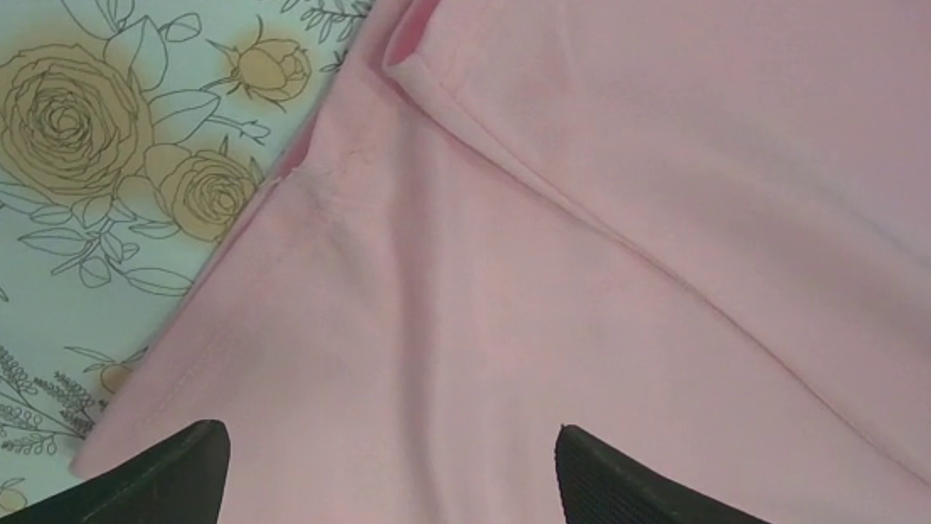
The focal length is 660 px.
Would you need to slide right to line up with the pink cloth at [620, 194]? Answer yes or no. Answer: Yes.
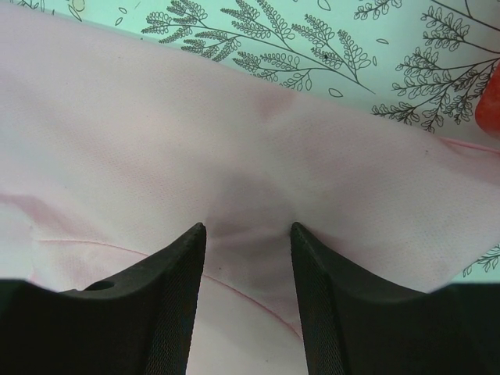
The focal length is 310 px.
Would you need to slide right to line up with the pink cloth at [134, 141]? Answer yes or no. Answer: No.
